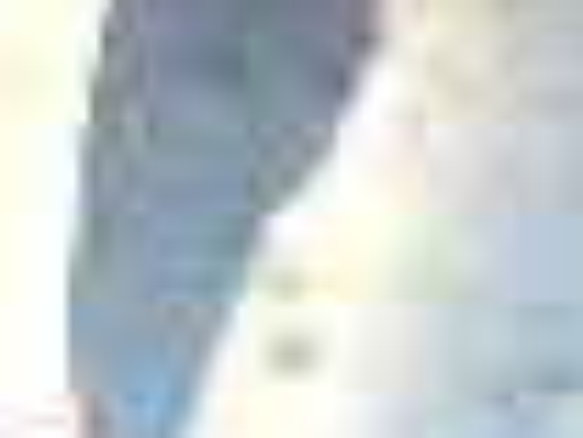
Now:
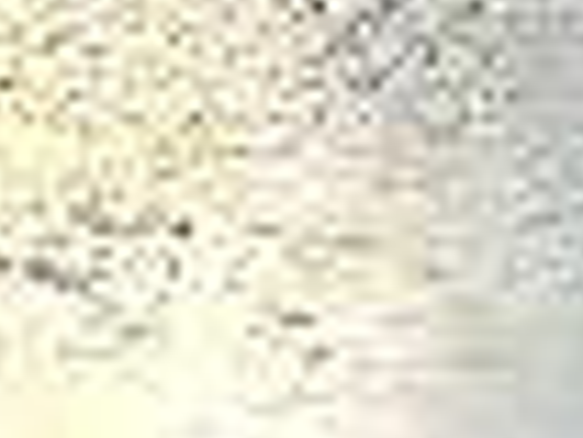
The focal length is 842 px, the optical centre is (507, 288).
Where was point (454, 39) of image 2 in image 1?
[546, 9]
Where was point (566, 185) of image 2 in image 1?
[572, 97]
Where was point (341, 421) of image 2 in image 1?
[422, 182]
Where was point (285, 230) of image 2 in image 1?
[438, 71]
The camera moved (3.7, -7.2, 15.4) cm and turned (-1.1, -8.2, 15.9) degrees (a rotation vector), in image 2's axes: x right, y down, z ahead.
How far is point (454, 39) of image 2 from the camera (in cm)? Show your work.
In image 1: (546, 9)
Lens distortion: too large to triangulate
Depth by eye ≈ 15.0 cm
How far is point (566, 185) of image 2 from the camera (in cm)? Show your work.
In image 1: (572, 97)
Lens distortion: small
With the camera's turn undone = (572, 97) rotated by (1.1, 8.2, -15.9) degrees = (636, 49)
Parallax in y = 49 - 185 = -136 px
Pixels from centre = 49 - 288 = -239 px
Depth = (focal length × move down - pixels from centre × move ahead) / parallax = (842 × (-7.2) - (-239) × 15.4) / (-136) = (-6062.4 - (-3680.6)) / (-136) = -2381.8 / (-136) = 17.5 cm
